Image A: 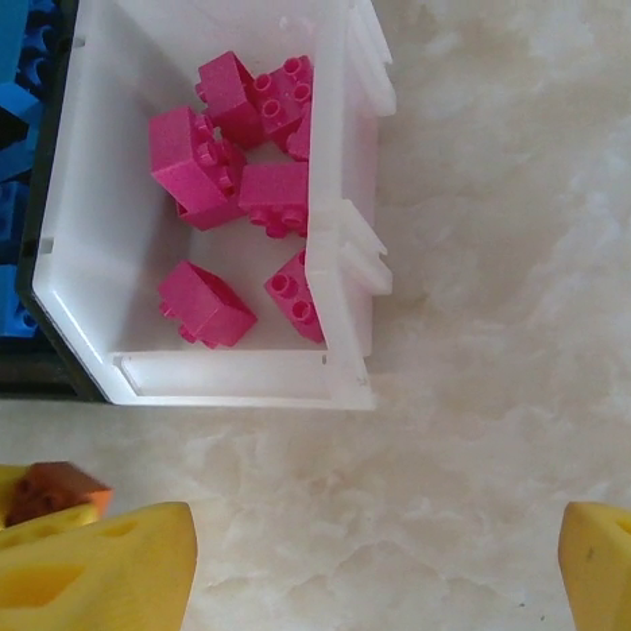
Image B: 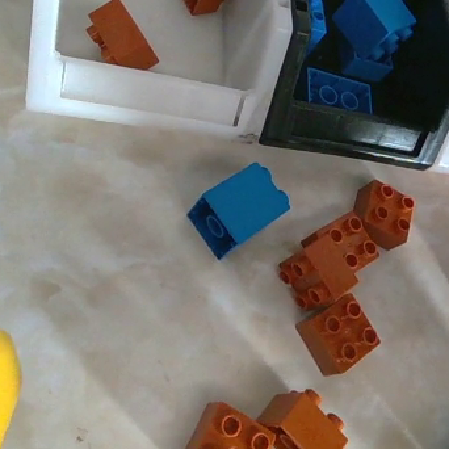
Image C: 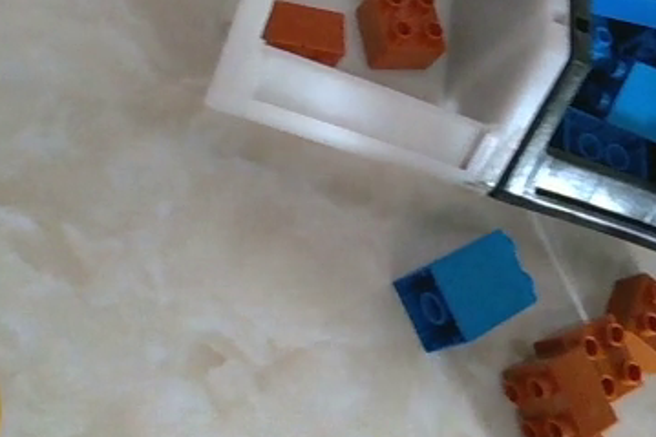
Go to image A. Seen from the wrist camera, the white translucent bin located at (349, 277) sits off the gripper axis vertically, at 0.8 centimeters up.
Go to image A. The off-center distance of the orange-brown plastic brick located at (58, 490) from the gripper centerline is 13.6 centimeters left.
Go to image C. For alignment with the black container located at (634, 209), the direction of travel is right.
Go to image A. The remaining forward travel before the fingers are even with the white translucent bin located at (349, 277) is 10.7 centimeters.
